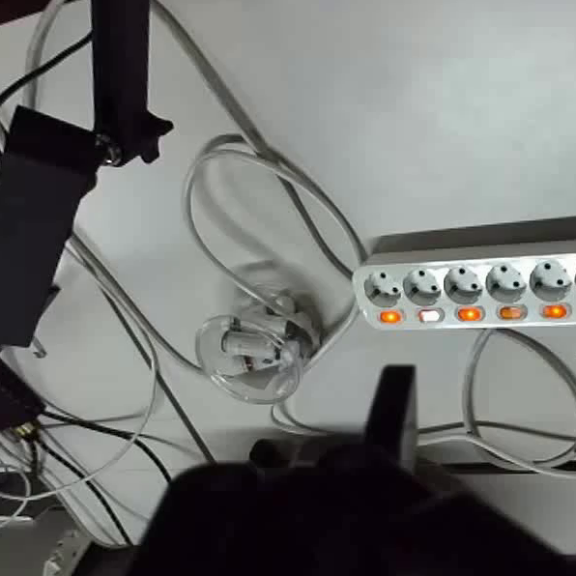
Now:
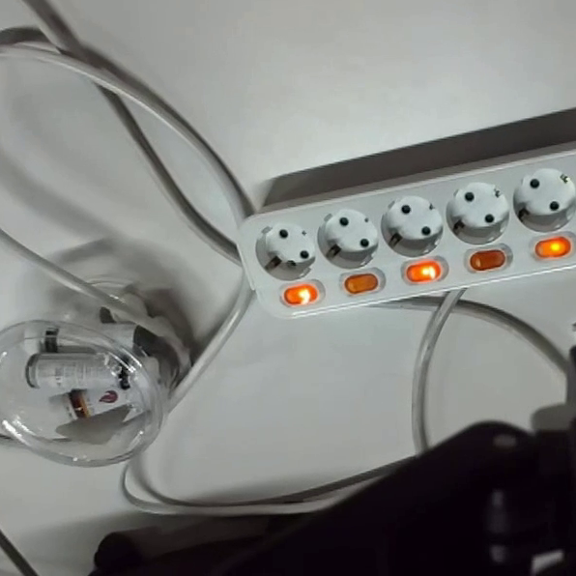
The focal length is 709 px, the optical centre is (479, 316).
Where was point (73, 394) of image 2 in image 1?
[247, 357]
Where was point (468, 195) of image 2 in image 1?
[503, 268]
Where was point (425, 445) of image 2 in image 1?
[470, 416]
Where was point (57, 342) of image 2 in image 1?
[240, 325]
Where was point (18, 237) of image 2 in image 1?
[221, 253]
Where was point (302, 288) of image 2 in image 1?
[390, 313]
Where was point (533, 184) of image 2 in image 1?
[546, 266]
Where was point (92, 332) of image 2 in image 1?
[261, 323]
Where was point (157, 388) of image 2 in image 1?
[297, 359]
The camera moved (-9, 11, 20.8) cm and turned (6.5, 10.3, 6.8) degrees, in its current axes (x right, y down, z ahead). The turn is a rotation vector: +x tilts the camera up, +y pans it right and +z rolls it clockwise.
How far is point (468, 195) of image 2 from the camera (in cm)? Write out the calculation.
In image 1: (503, 268)
Lens distortion: small
With the camera's turn undone = (503, 268) rotated by (-6.5, -10.3, -6.8) degrees = (374, 354)
Parallax in y = 354 - 195 = 159 px
Pixels from centre = 354 - 316 = 38 px
Depth = (focal length * move down - pixels from centre * move ahead) / parallax = (709 * 11 - 38 * 20.8) / 159 = (7799 - 790.4) / 159 = 7008.6 / 159 = 44.1 cm
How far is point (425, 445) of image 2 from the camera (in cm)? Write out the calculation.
In image 1: (470, 416)
Lens distortion: small
With the camera's turn undone = (470, 416) rotated by (-6.5, -10.3, -6.8) degrees = (357, 510)
Parallax in x = 357 - 425 = -68 px
Pixels from centre = 357 - 479 = -122 px
Depth = (focal length * move right - pixels from centre * move ahead) / parallax = (709 * (-9) - (-122) * 20.8) / (-68) = (-6381 - (-2537.6)) / (-68) = -3843.4 / (-68) = 56.5 cm
